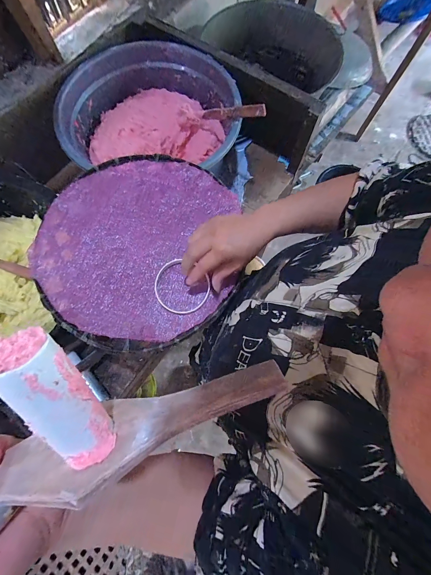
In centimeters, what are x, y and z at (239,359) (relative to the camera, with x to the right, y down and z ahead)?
(2.7, 8.0, 29.3)

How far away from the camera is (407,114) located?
164.7 cm

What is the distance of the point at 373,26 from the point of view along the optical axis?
135.2cm

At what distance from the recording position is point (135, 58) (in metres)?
0.657

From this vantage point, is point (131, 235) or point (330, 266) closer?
point (330, 266)

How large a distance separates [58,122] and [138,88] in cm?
26.5

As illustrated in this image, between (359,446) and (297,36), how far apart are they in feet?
3.936

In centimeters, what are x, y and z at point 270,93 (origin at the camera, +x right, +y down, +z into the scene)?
(12.9, -45.5, 61.7)

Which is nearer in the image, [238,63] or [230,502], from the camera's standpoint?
[230,502]

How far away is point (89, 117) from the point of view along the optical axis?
673 millimetres

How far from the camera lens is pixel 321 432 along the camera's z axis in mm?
198

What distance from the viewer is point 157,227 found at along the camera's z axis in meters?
0.465

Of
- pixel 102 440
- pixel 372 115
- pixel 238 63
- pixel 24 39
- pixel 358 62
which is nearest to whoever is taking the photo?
pixel 102 440

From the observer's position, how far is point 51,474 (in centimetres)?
15.7

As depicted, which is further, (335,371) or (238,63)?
(238,63)

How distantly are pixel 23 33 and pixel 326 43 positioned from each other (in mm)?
929

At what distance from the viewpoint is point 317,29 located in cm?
85.6

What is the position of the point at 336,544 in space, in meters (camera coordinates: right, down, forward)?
(0.075, 0.159, 0.163)

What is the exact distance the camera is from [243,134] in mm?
748

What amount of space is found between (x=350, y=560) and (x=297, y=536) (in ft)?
0.106

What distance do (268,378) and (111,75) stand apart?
84.5 cm

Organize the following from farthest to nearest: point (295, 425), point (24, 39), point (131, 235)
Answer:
point (24, 39) → point (131, 235) → point (295, 425)

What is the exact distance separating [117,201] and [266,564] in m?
0.505
